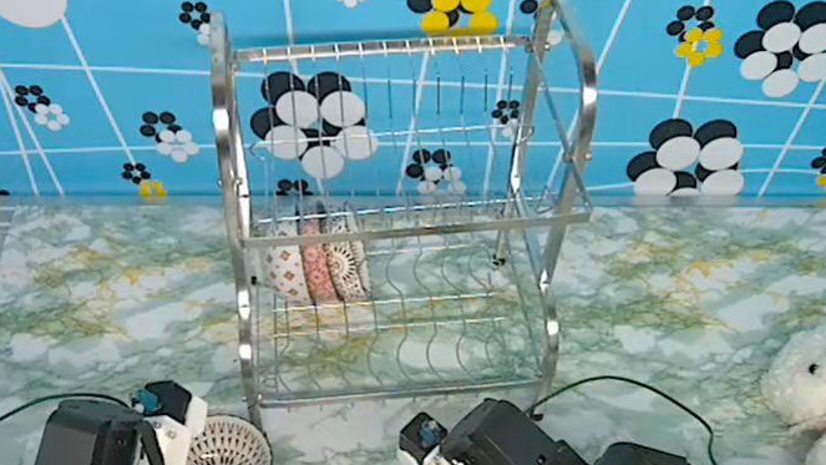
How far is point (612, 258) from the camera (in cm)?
116.6
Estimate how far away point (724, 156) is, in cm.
121.2
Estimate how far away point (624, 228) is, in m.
1.205
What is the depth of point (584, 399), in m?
1.033
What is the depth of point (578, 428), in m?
1.013
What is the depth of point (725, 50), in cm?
109.2
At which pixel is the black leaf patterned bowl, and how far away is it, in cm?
(322, 287), 100.2 cm
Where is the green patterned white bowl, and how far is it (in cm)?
(284, 262), 98.8 cm
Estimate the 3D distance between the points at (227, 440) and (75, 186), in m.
0.478
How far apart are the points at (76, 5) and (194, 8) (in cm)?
13.5
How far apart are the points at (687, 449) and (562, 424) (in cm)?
13.4
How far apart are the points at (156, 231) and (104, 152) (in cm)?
12.7
